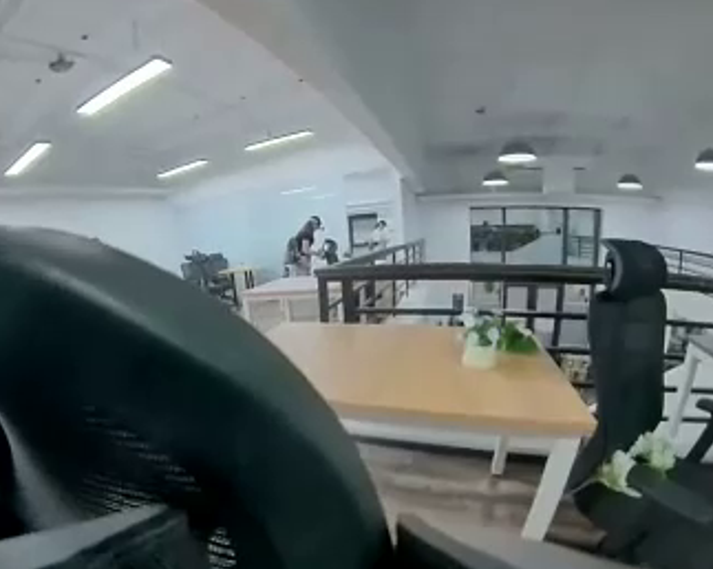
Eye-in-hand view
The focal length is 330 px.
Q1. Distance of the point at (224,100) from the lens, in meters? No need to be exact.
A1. ~4.97 m

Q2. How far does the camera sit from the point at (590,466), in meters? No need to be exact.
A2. ~0.89 m

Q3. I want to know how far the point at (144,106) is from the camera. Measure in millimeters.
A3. ~4372 mm

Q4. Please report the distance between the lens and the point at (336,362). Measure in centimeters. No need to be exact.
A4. ~117 cm

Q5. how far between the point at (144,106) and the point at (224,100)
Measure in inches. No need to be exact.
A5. ~50 in

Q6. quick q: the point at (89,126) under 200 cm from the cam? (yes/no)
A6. no

